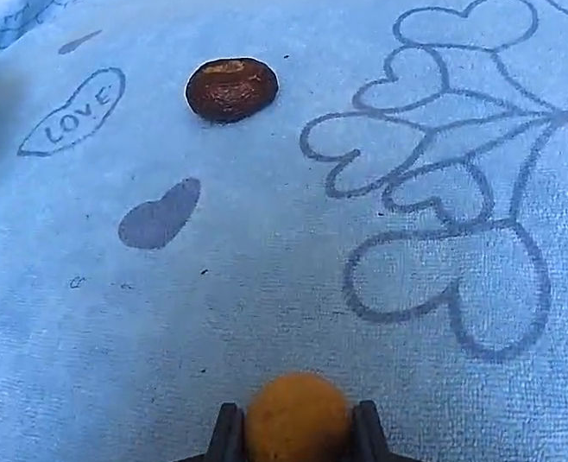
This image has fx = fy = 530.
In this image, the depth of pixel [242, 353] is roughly 14.9 cm.
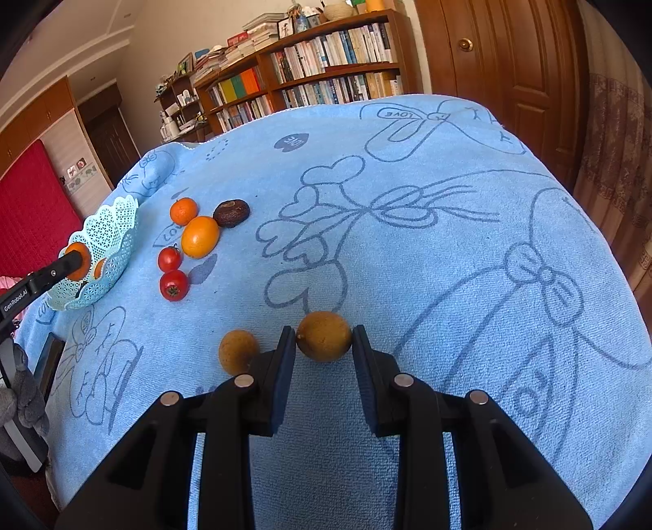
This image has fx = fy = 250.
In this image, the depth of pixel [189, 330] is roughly 17.1 cm.
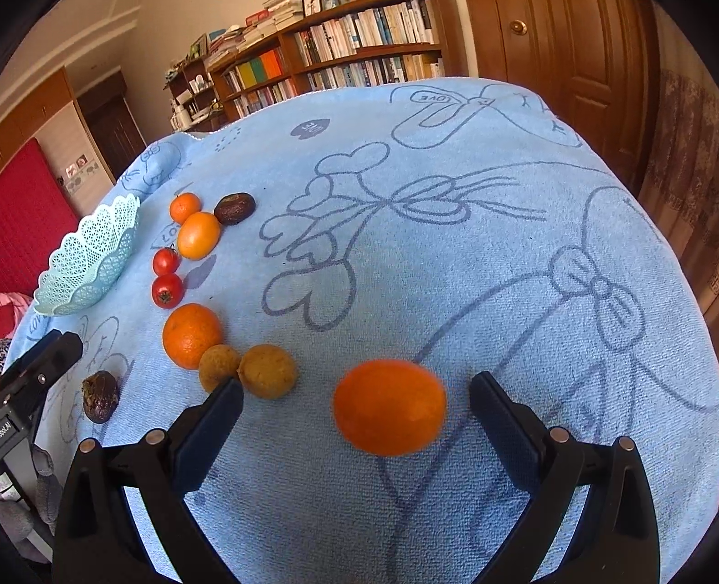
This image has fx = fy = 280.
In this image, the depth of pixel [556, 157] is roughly 20.0 cm.
